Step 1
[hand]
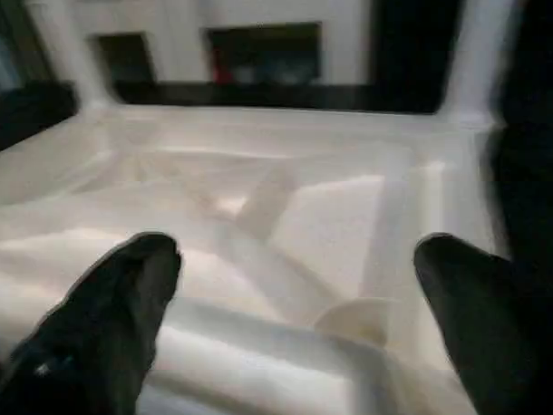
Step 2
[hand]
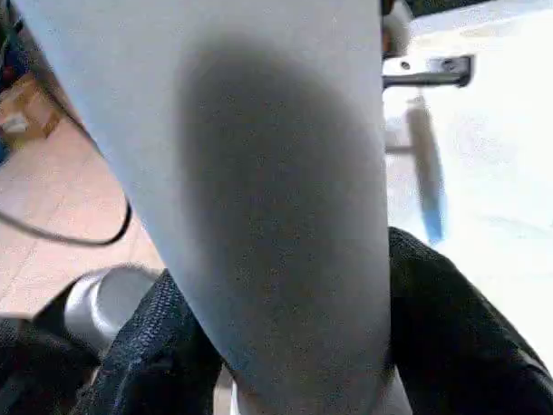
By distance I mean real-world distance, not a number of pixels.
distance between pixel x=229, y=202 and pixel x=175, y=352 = 3.3 cm
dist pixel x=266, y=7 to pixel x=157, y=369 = 6.1 cm
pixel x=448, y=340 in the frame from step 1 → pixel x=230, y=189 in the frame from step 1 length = 28.6 cm
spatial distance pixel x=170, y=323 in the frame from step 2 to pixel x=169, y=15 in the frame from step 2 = 5.4 cm
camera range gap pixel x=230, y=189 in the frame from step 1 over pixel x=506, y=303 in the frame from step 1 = 28.5 cm
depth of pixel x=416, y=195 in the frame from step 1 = 30.9 cm
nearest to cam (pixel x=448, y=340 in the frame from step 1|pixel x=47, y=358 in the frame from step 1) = pixel x=47, y=358 in the frame from step 1
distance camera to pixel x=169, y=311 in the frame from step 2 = 7.2 cm
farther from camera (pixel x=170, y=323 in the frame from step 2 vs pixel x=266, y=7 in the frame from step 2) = pixel x=170, y=323 in the frame from step 2
